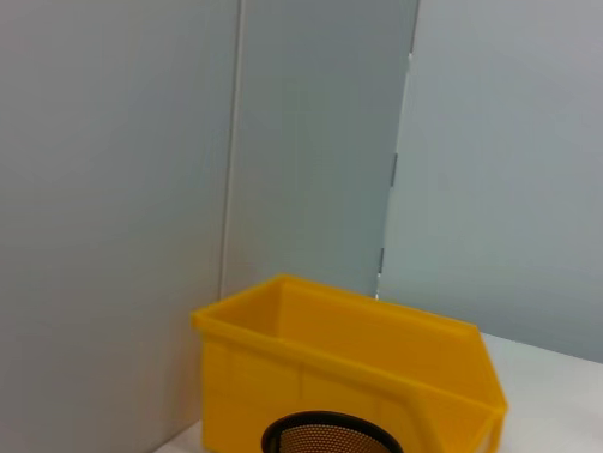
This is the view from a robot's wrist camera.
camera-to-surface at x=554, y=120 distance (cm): 91.1
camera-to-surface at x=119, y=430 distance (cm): 54.3
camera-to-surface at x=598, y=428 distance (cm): 71.0
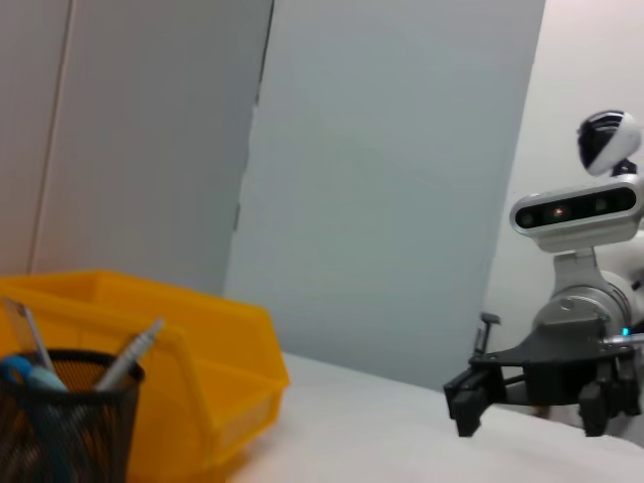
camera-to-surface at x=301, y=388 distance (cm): 74.4
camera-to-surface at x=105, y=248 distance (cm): 65.7
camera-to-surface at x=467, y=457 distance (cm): 61.8
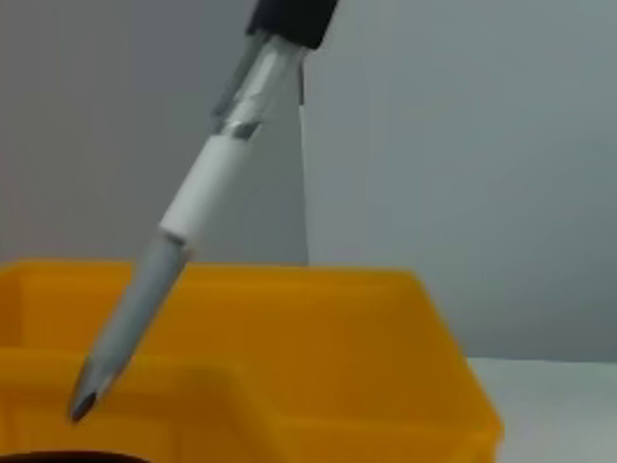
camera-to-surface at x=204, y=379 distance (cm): 43.1
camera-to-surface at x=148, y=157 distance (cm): 76.9
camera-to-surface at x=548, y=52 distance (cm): 89.9
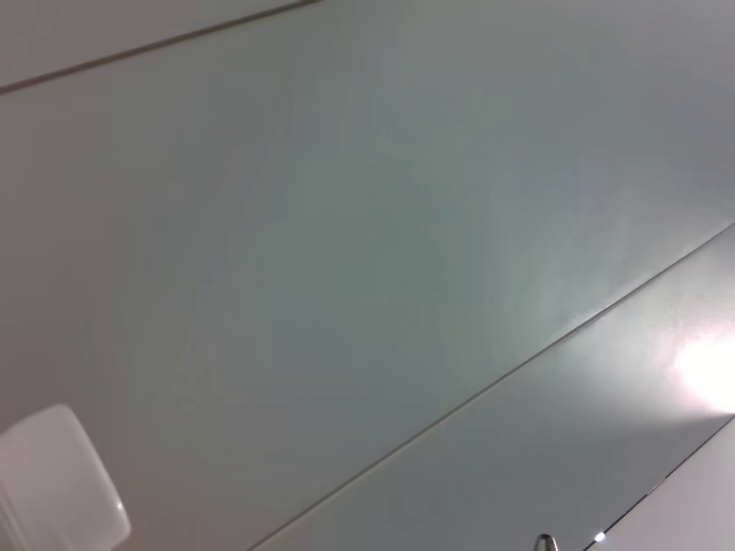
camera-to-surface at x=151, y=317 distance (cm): 45.9
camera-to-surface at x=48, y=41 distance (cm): 36.5
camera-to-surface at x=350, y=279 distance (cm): 54.9
